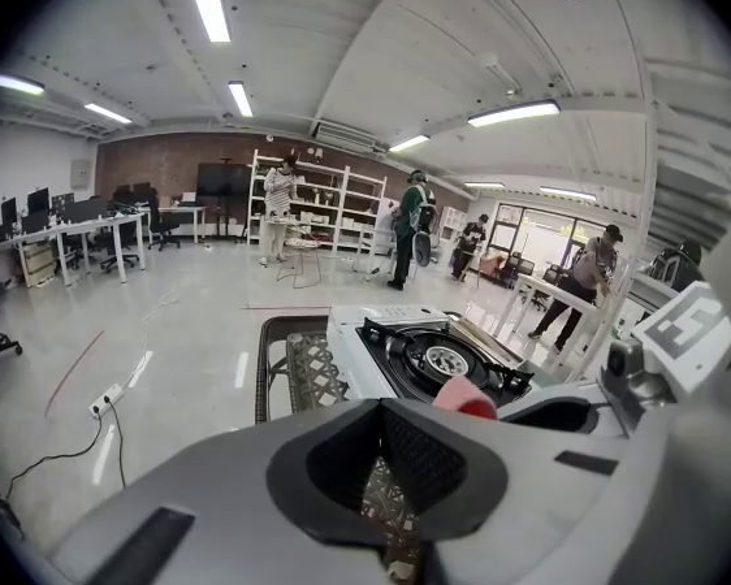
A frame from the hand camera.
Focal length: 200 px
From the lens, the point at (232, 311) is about 1.56 m away.
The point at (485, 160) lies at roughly 3.39 m from the camera.
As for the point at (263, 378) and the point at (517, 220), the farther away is the point at (517, 220).
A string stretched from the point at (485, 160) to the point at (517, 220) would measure 1.94 m.
